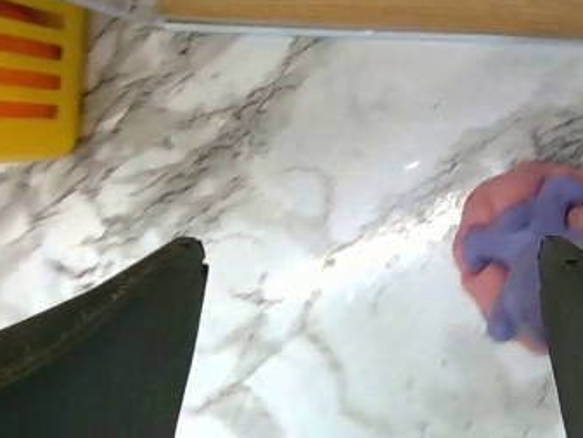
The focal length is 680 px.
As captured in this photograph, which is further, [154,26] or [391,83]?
[154,26]

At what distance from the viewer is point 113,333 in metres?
0.109

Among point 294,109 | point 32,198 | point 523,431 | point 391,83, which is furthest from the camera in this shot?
point 32,198

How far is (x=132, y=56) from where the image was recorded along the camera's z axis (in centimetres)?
33.8

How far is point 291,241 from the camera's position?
29.1 centimetres

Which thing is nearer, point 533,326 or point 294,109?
point 533,326

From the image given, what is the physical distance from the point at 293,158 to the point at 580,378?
0.628 ft

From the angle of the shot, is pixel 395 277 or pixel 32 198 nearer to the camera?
pixel 395 277

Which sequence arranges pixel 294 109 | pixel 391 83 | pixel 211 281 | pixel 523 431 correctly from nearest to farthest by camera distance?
1. pixel 523 431
2. pixel 391 83
3. pixel 294 109
4. pixel 211 281

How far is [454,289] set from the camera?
9.93 inches

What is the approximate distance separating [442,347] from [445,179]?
63mm

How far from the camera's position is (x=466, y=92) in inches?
9.73

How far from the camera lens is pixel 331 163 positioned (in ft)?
0.917

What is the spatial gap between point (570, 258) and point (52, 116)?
0.896 feet

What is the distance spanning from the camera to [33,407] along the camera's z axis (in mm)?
88

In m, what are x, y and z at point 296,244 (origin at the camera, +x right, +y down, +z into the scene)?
(0.003, 0.011, 0.289)

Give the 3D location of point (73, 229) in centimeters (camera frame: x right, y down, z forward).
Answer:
(-10.7, 0.4, 36.1)

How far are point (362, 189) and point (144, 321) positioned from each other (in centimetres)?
16.3

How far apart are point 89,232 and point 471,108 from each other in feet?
0.668

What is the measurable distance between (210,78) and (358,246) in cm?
10.5

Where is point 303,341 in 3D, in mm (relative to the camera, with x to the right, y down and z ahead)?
(6, 51, 289)

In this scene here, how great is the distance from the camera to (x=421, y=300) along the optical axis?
0.260 metres

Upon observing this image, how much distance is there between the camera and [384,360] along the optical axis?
0.269 meters
